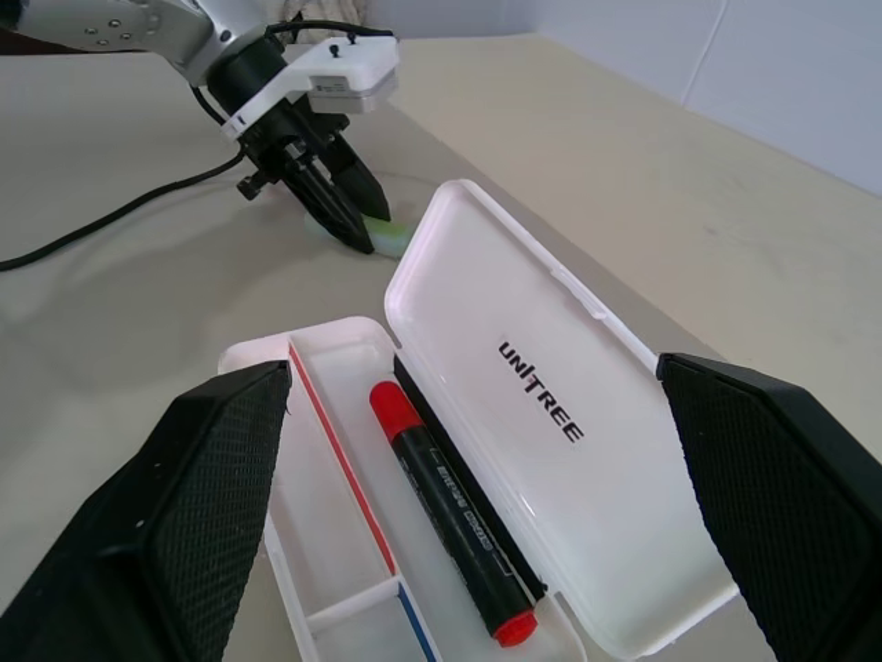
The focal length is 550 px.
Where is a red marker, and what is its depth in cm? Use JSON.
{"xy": [498, 593], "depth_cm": 19.9}
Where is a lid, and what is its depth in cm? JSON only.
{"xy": [543, 389], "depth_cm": 21.7}
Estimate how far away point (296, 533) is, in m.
0.22
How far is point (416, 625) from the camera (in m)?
0.20
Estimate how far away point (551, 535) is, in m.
0.21
